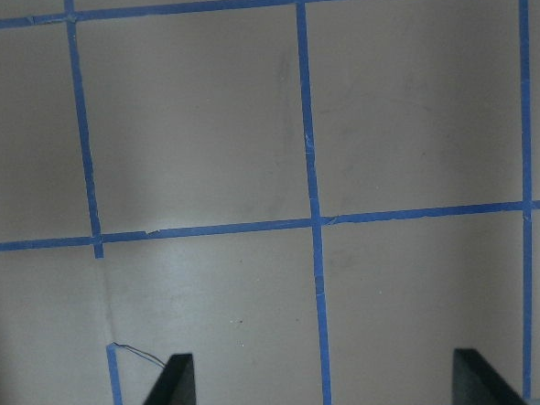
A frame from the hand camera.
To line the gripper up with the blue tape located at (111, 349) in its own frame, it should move 21.9 cm to the left and 13.8 cm down.
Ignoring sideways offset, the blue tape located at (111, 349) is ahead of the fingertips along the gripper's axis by 31.2 cm.
